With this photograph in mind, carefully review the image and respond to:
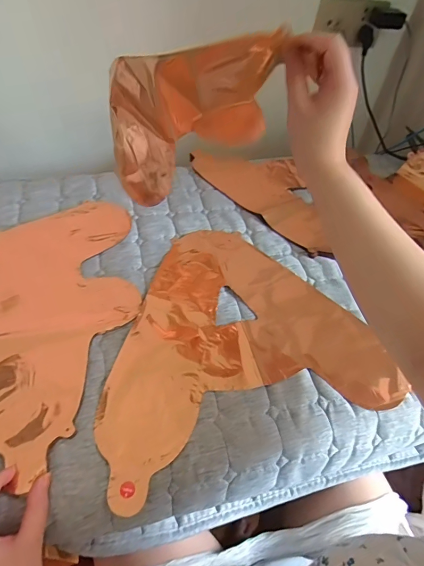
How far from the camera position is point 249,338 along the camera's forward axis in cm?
49.2

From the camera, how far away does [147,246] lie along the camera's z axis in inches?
23.48

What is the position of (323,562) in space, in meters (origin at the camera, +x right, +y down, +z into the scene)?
(0.091, 0.228, 0.288)

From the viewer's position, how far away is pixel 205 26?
1058 millimetres

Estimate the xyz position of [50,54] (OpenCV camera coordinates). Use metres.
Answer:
(-0.330, -0.466, 0.730)

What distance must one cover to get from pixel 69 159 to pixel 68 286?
1.510ft

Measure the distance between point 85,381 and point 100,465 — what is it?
0.099m

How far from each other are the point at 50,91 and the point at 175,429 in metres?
0.750

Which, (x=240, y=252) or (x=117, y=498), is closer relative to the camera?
(x=117, y=498)

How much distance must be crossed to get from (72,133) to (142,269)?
0.461 m

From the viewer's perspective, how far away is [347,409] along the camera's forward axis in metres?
0.438

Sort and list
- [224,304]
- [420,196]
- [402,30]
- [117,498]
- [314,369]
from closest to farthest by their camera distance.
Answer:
[117,498] < [314,369] < [224,304] < [420,196] < [402,30]

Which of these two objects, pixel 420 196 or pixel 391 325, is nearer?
pixel 391 325

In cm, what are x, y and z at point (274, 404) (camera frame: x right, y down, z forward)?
(7.7, 15.0, 43.8)

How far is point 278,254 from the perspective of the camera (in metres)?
0.605

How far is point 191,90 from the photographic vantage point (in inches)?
17.64

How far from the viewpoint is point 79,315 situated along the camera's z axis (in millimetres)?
490

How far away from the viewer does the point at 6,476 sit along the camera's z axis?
0.347 m

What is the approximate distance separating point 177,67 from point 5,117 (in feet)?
1.811

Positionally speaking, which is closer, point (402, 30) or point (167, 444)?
point (167, 444)

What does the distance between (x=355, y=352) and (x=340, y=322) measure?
48 millimetres

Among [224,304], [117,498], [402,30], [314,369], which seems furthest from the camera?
[402,30]

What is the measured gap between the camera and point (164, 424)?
408 millimetres
